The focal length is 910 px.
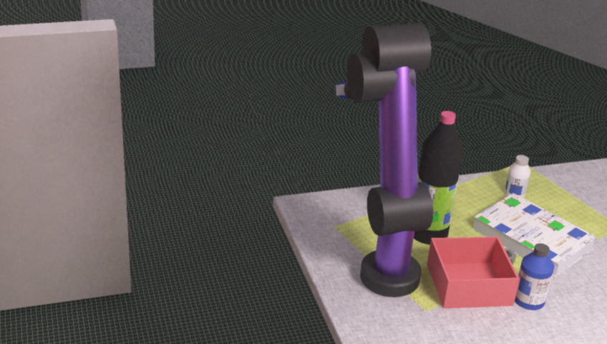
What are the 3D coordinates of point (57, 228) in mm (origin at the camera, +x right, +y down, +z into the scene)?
(-749, 173, 2773)

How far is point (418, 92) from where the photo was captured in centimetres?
432.3

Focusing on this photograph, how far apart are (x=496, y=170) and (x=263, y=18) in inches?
69.75

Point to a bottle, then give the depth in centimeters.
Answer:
[440, 175], 195.2 centimeters

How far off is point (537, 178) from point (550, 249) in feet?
1.15

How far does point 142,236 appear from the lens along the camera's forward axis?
324.7cm

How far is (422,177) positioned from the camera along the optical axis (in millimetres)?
1981

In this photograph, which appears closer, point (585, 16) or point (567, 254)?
point (567, 254)

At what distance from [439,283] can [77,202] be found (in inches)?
50.94

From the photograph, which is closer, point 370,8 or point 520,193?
point 520,193

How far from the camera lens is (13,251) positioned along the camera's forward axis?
2771 millimetres

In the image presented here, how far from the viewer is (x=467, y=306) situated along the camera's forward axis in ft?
6.15

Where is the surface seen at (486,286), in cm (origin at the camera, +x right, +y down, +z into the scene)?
(37.2, 23.2, 185.1)

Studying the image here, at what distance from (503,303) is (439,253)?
176 millimetres

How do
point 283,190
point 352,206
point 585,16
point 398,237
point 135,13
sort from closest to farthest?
point 398,237 → point 352,206 → point 283,190 → point 135,13 → point 585,16

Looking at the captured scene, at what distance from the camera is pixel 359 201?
7.165 ft

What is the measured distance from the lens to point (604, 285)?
6.448ft

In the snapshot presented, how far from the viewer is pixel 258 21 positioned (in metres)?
4.93
